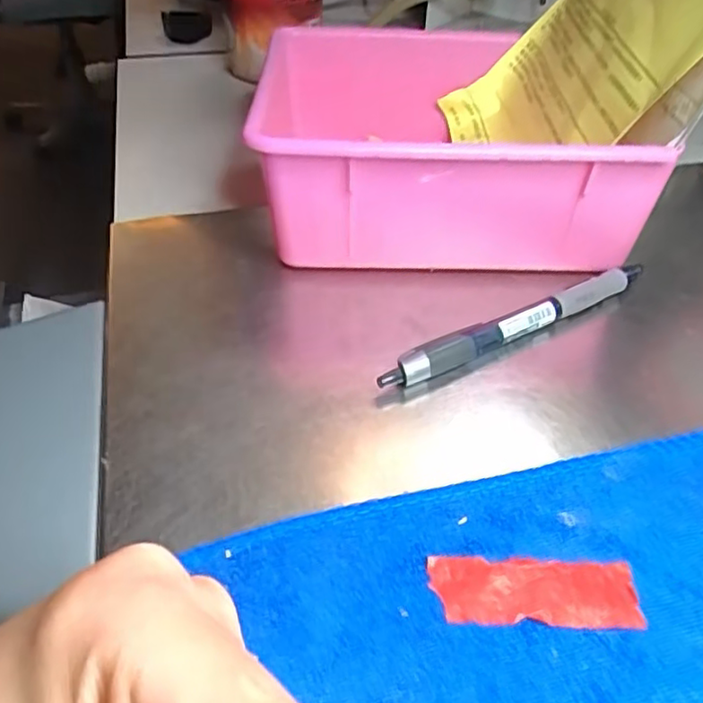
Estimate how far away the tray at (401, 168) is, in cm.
32.7
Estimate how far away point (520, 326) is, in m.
0.261
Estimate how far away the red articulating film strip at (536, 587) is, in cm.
18.4
